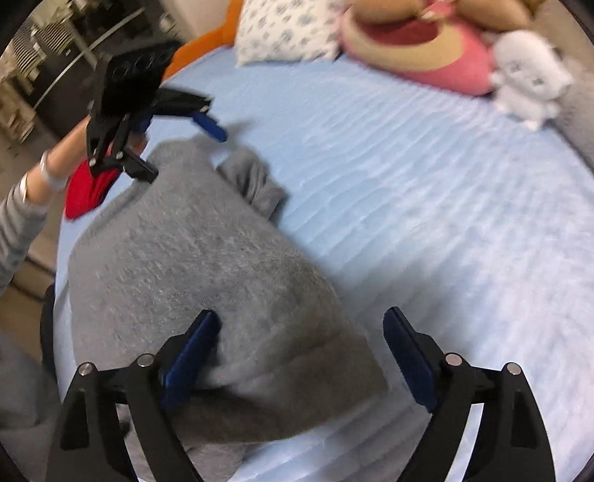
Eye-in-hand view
Could you estimate how far the grey garment at <193, 267> is from the camera in centimetres?

12.6cm

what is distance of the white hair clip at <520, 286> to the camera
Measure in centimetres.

not visible

